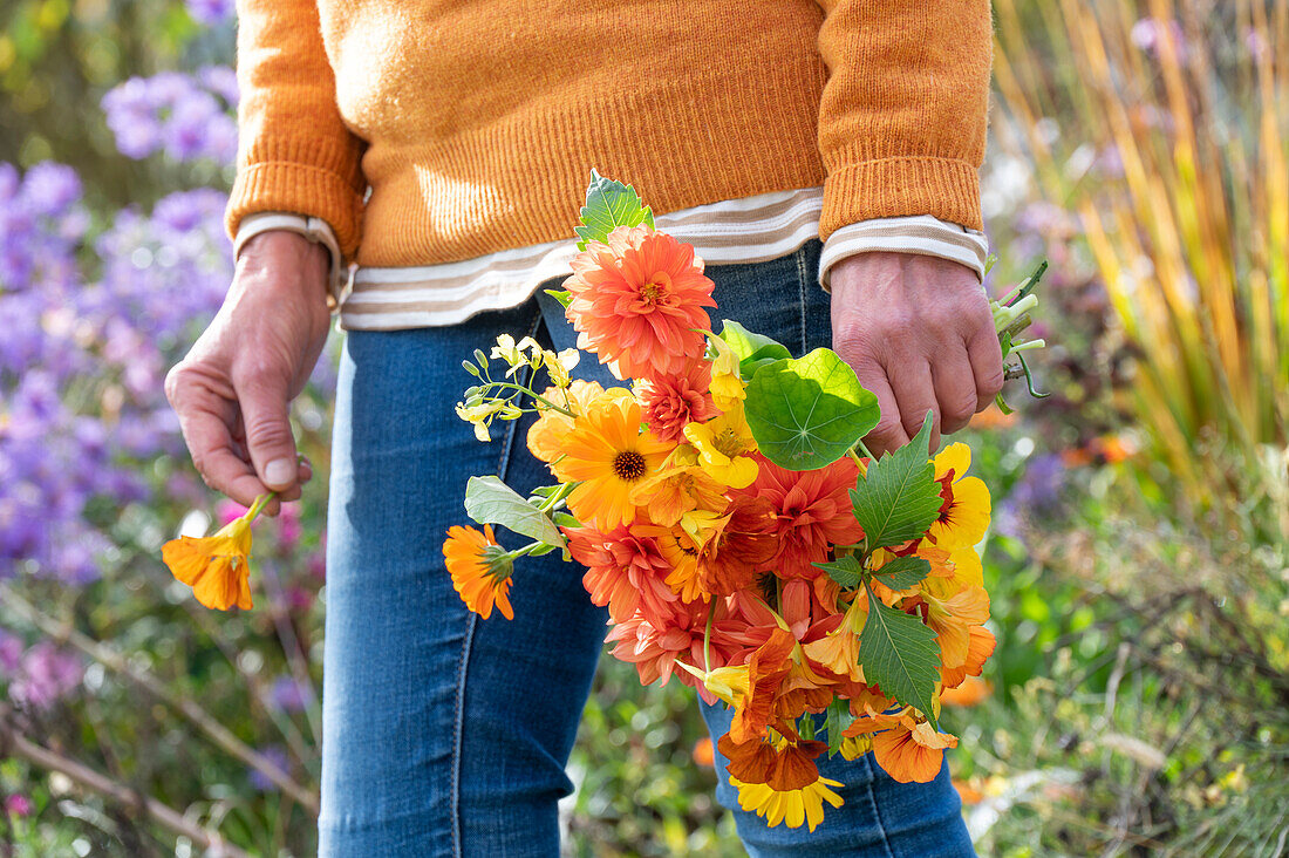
Looking at the bouquet of flowers near column 724, row 522 and the sweater ribbed cuff near column 901, row 192, what sits nearer the lens is the bouquet of flowers.
The true length of the sweater ribbed cuff near column 901, row 192, not its pixel size, is 4 inches.
The span of the blue jeans from edge to edge is 18 inches.
As the crow flies, the sweater ribbed cuff near column 901, row 192 to the bouquet of flowers near column 724, row 522 is 10 inches.
